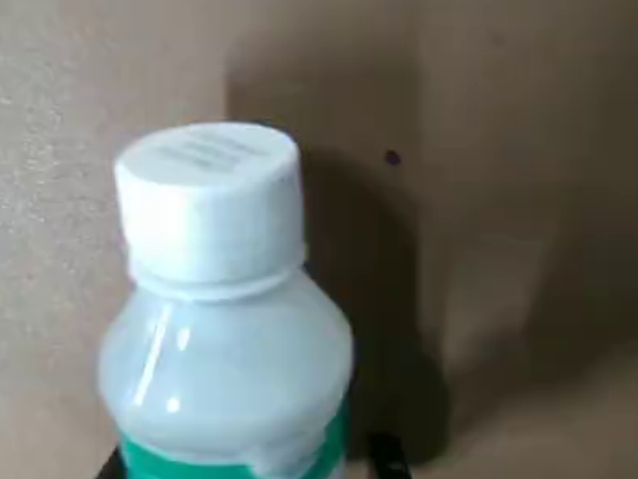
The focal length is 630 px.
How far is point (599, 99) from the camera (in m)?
0.111
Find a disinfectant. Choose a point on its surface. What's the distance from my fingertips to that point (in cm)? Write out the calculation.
Where the fingertips would meet: pixel (264, 456), depth ≈ 15.6 cm
Disinfectant: pixel (226, 362), depth ≈ 9.8 cm
Forward = object depth - fingertip depth = 9.8 - 15.6 = -5.8 cm
Right of the fingertips ≈ -0.3 cm
Down from the fingertips ≈ -3.5 cm
Distance = √(forward² + right² + down²) = √((-5.8)² + (-0.3)² + (-3.5)²) = 6.8 cm
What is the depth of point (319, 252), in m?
0.132
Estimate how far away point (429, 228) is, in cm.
12.6
